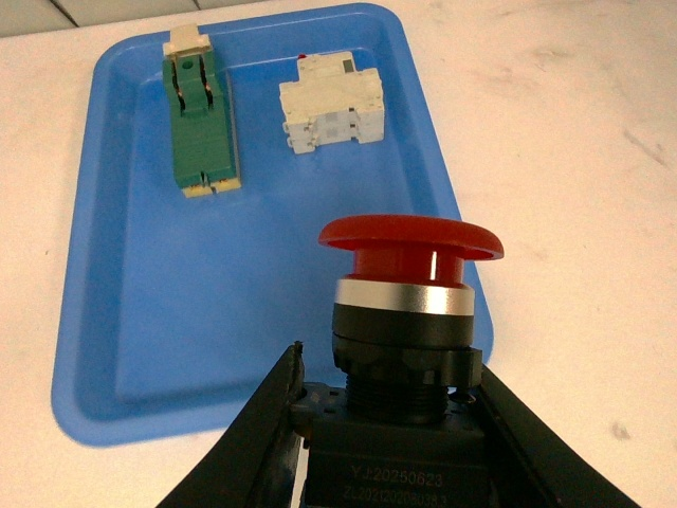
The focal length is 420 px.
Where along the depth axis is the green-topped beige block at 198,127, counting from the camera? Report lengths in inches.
12.3 in or so.
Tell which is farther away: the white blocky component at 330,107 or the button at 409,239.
It's the white blocky component.
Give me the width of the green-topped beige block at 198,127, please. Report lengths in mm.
roughly 44 mm
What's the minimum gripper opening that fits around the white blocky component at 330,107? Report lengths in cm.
That'd be about 7.4 cm.
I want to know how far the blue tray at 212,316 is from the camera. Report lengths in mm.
286 mm from the camera.
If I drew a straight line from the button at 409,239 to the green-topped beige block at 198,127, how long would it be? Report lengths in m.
roughly 0.278 m
